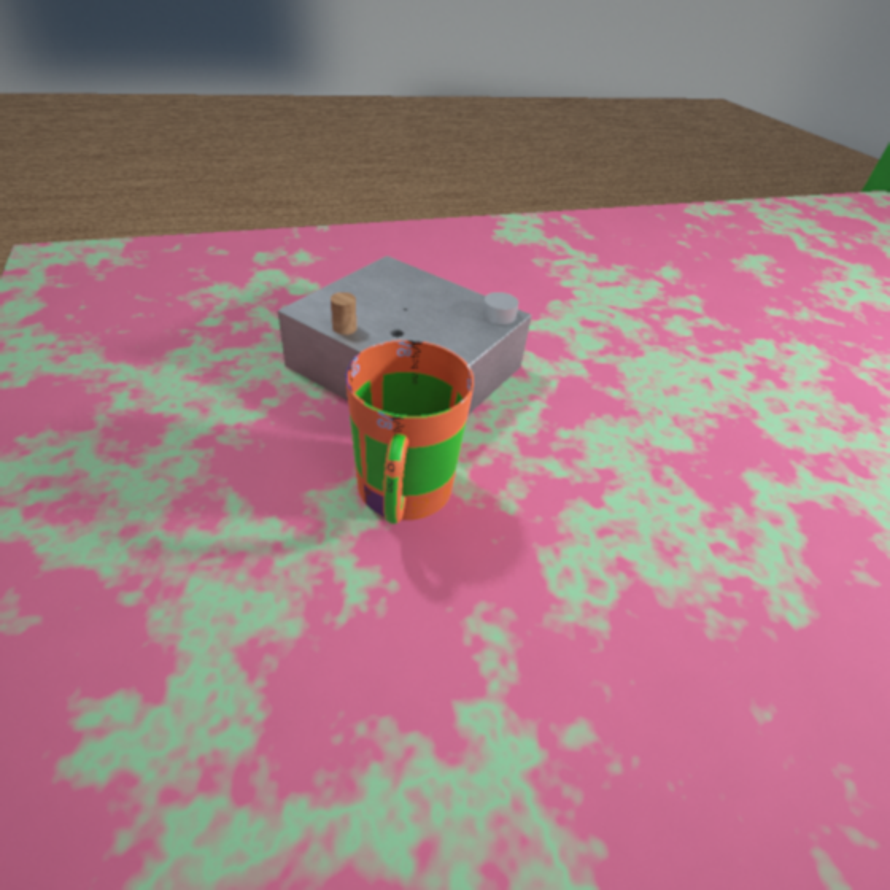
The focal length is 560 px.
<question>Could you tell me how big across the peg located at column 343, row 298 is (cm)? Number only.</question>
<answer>1.9</answer>
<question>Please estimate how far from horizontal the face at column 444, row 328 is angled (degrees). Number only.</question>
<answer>0</answer>
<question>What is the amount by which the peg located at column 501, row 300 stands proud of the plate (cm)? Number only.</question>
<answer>1.4</answer>
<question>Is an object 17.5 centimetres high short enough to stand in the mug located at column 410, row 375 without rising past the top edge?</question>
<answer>no</answer>
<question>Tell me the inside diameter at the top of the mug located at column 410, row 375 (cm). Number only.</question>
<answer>7.4</answer>
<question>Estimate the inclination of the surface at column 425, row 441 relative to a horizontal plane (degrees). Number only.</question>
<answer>87</answer>
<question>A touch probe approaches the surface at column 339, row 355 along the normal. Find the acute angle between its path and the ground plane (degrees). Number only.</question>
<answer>0</answer>
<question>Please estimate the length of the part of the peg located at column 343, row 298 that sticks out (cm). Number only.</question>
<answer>2.6</answer>
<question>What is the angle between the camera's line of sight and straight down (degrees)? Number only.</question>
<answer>47</answer>
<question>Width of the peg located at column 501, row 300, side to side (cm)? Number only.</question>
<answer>2.8</answer>
